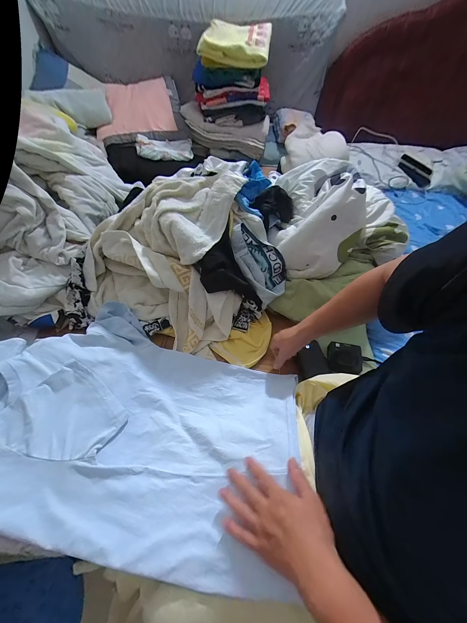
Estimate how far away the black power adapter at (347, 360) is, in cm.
60.1
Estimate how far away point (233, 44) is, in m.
0.854
